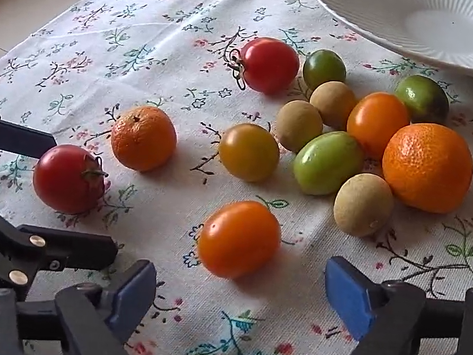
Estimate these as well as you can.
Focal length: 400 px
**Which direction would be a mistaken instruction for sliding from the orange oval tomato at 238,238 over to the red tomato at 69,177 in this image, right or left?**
right

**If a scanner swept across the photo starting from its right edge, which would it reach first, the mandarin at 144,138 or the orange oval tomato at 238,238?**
the orange oval tomato

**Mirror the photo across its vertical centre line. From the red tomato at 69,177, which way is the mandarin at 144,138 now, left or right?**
left

